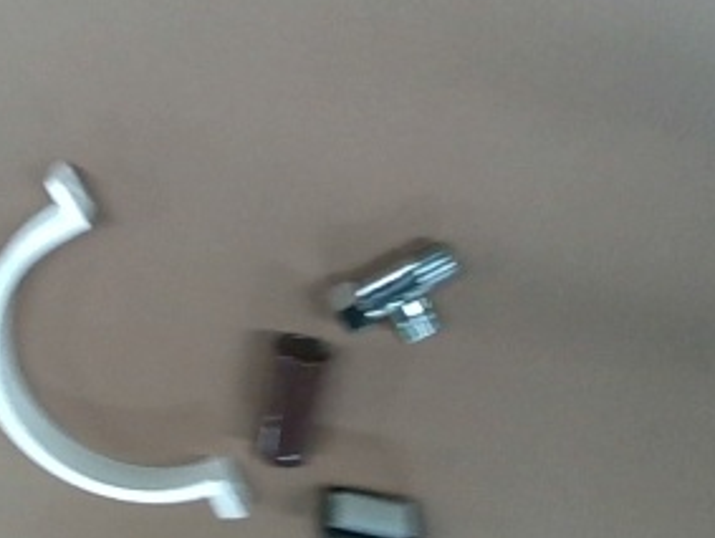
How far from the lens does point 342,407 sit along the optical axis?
19.82 inches

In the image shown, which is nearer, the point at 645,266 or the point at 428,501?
the point at 645,266

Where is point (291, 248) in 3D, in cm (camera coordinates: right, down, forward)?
(-3.2, -1.0, 47.1)

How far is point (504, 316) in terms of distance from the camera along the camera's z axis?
0.490m

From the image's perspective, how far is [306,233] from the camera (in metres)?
0.469

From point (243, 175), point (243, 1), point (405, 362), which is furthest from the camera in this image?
point (405, 362)

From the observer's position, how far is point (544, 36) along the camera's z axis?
0.442 m

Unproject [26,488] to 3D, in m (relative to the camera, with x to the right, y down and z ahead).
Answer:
(-0.178, 0.119, 0.513)

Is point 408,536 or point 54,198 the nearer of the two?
point 54,198

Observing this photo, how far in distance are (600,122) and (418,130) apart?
0.081m

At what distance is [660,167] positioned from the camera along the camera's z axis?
46.7 centimetres

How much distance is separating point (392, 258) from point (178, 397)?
0.430ft

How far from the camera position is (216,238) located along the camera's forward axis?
0.467 metres

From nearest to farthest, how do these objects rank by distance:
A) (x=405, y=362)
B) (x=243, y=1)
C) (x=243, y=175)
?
1. (x=243, y=1)
2. (x=243, y=175)
3. (x=405, y=362)

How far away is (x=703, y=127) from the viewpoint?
46.1 cm

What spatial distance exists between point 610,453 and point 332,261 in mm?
175

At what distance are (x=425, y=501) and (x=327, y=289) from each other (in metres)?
0.130

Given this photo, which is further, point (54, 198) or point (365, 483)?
point (365, 483)

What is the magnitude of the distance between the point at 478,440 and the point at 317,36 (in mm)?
220

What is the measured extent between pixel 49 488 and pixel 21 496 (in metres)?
0.016

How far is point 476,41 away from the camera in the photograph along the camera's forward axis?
441 mm

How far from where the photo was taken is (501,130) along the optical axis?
456 millimetres

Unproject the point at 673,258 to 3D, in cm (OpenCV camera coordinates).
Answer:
(14.6, -0.5, 48.3)
